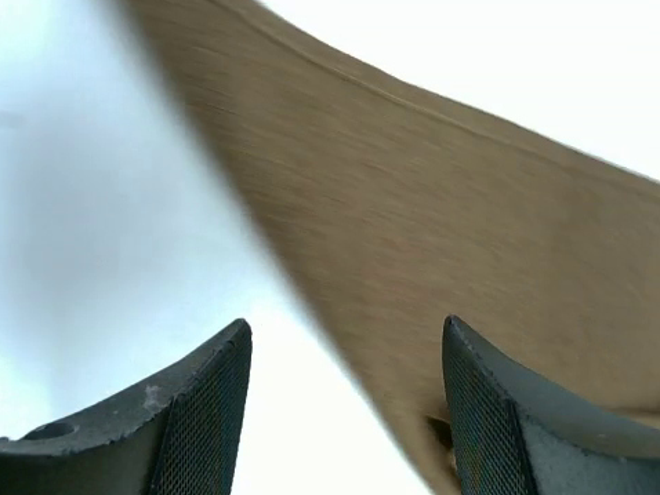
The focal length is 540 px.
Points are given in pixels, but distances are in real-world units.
Calculate the distance from the spot at pixel x=171, y=131 to the spot at pixel x=617, y=283.
28.5 cm
Calculate the distance from the spot at pixel x=169, y=408 to the spot at pixel x=575, y=441.
6.2 cm
Calculate the distance from the spot at pixel x=231, y=142 to the spot at pixel x=191, y=386.
11.4 cm
